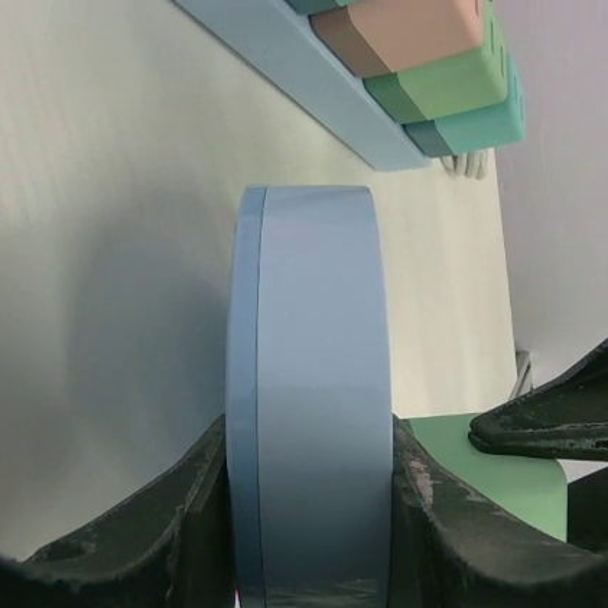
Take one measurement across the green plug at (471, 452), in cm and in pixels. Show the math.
Real size ≈ 4.5 cm
Edge pixels: (412, 419), (567, 506)
Apparent size = √((567 − 412)² + (506 − 419)²) = 178 px
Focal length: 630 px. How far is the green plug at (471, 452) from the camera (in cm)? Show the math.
Distance from the camera = focal length × real size / apparent size = 630 × 4.5 / 178 = 15.9 cm
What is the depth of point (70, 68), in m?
0.14
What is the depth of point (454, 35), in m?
0.20
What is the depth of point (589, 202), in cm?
64.0
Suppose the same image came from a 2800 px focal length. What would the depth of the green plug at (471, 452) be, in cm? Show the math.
Distance from the camera = focal length × real size / apparent size = 2800 × 4.5 / 178 = 70.8 cm
